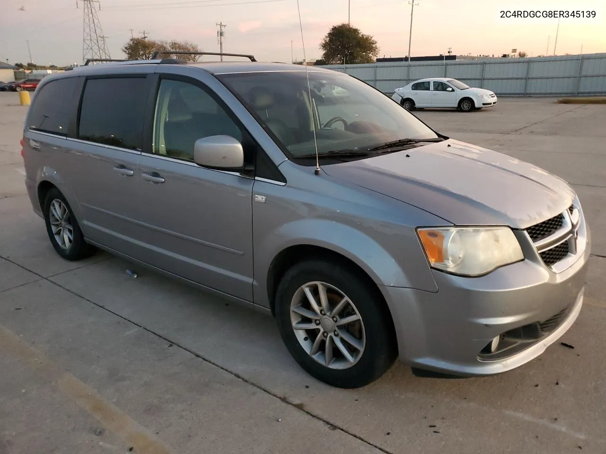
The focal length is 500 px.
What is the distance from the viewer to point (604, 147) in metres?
10.9

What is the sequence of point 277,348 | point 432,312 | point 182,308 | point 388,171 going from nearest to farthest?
point 432,312
point 388,171
point 277,348
point 182,308

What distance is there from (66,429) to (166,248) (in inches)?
54.7

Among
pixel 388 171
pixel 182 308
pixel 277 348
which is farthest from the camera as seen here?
pixel 182 308

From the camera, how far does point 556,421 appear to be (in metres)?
2.50

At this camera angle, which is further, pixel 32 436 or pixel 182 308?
pixel 182 308

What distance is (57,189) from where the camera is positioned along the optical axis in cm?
469

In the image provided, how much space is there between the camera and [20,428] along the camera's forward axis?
8.45 ft

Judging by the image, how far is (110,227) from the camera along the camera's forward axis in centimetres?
412

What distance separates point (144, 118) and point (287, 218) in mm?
1590

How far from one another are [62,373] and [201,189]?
4.64ft

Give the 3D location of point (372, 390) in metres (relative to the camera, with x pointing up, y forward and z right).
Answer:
(-0.93, 2.81, 0.39)

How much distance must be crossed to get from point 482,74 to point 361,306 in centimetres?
3271

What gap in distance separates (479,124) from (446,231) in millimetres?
15664

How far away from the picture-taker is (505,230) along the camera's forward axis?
237cm

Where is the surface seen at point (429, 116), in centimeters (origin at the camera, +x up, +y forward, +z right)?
(457, 2050, 523)

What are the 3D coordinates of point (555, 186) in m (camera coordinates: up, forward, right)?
(0.25, 3.00, 1.53)

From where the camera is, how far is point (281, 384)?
2.89 m

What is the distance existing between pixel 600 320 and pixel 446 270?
1.93 m

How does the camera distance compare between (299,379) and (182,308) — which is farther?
(182,308)

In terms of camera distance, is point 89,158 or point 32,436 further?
point 89,158

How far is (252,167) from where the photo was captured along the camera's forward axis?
294cm

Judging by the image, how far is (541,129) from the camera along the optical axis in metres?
14.5
